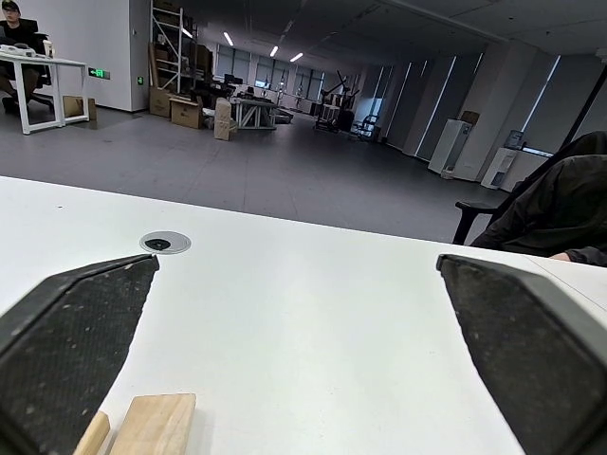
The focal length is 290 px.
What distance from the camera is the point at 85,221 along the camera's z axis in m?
0.358

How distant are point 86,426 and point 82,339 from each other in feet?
0.081

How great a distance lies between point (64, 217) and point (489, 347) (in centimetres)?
44.8

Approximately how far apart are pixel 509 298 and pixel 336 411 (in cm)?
17.9

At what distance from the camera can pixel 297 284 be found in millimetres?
327

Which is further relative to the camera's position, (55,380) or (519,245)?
(519,245)

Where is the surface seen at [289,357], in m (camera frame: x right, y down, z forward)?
(-0.008, 0.093, 0.239)

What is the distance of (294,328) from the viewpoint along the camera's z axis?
0.885 ft

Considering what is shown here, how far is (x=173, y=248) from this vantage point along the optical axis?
341mm

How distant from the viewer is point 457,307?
0.279ft

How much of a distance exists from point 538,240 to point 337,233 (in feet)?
2.923

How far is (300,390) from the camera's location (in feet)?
0.709

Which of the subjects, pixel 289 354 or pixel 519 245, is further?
pixel 519 245

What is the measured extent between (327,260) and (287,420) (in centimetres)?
22.1

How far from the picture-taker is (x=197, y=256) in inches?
13.25

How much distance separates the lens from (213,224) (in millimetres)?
411

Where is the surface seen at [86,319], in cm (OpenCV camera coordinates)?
(-4.8, 1.7, 6.6)

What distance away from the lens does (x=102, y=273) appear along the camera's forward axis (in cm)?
7.2

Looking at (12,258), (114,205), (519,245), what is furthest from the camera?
(519,245)

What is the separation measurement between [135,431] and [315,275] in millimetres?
231

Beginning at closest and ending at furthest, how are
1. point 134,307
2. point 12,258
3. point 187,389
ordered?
point 134,307 → point 187,389 → point 12,258

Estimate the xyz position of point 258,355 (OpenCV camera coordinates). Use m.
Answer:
(-0.034, 0.090, 0.235)

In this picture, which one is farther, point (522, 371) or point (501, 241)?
point (501, 241)
